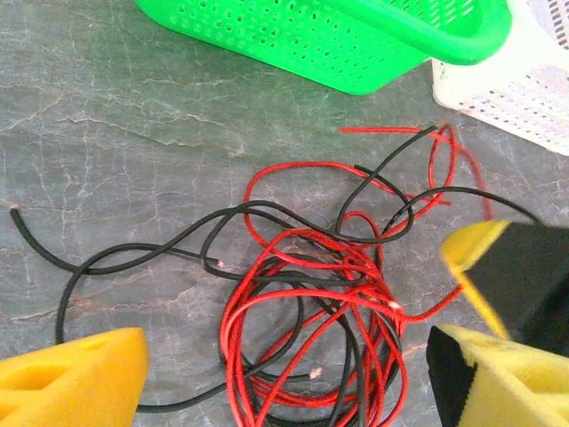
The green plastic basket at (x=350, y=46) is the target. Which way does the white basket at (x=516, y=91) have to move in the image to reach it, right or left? left
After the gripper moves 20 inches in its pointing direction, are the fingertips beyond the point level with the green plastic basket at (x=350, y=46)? yes
